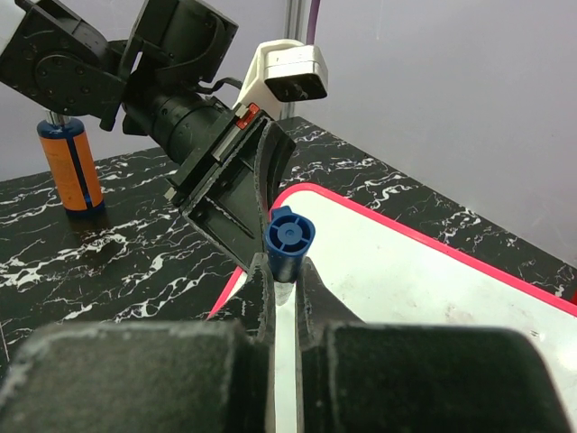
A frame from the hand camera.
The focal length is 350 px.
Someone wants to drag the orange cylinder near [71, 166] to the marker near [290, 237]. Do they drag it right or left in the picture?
right
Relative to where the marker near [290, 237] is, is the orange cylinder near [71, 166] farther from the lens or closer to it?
farther
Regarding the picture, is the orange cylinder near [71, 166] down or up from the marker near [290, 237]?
up
